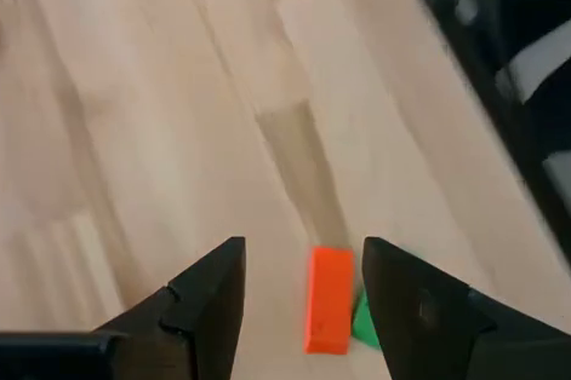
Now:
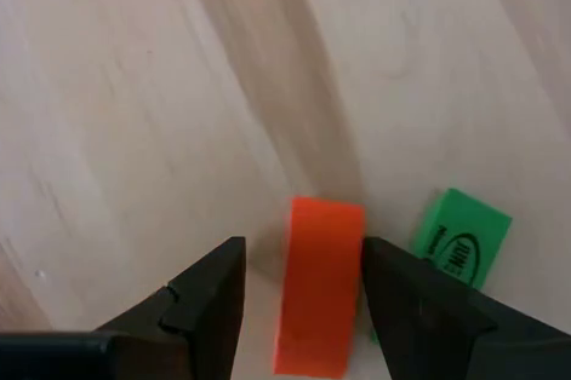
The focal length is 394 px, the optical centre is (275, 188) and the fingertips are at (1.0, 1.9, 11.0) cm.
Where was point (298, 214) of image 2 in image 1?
[317, 257]
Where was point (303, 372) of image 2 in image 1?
[319, 351]
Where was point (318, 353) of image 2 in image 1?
[332, 339]
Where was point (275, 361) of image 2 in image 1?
[308, 343]
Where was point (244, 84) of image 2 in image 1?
[285, 180]
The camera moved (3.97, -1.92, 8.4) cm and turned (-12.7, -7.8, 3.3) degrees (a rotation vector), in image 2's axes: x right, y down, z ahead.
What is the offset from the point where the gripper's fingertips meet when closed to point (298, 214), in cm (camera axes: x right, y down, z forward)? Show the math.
Match in image 1: (317, 257)
Lens distortion: small
Corrected for the turn = (317, 257) rotated by (12.7, 7.8, -3.3) degrees = (373, 165)
Disparity in x = 373 - 298 = 75 px
Pixels from centre = 373 - 275 = 98 px
Depth = (focal length · move right - pixels from centre · move ahead) / disparity = (394 · 3.97 - 98 · 8.4) / 75 = (1564.18 - 823.2) / 75 = 740.98 / 75 = 9.9 cm
Right of the camera = (x - centre x) · depth / focal length = (298 - 275) · 9.9 / 394 = 0.6 cm
Down from the camera = (y - centre y) · depth / focal length = (214 - 188) · 9.9 / 394 = 0.7 cm
From the fingertips = (right, down, depth) - fingertips = (0.6, 0.7, 9.9) - (1.0, 1.9, 11.0) = (-0.4, -1.2, -1.1) cm
Is that point where the fingertips would close? maybe
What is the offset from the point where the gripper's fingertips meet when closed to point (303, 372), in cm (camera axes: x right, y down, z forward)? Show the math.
Match in image 1: (319, 351)
Lens distortion: small
Corrected for the turn = (319, 351) rotated by (12.7, 7.8, -3.3) degrees = (377, 254)
Disparity in y = 254 - 372 = -118 px
Pixels from centre = 254 - 188 = 66 px
Depth = (focal length · move down - pixels from centre · move ahead) / disparity = (394 · (-1.92) - 66 · 8.4) / (-118) = (-756.48 - 554.4) / (-118) = -1310.88 / (-118) = 11.1 cm
Right of the camera = (x - centre x) · depth / focal length = (303 - 275) · 11.1 / 394 = 0.8 cm
Down from the camera = (y - centre y) · depth / focal length = (372 - 188) · 11.1 / 394 = 5.2 cm
From the fingertips = (right, down, depth) - fingertips = (0.8, 5.2, 11.1) - (1.0, 1.9, 11.0) = (-0.2, 3.3, 0.1) cm
Is that point where the fingertips would close? no
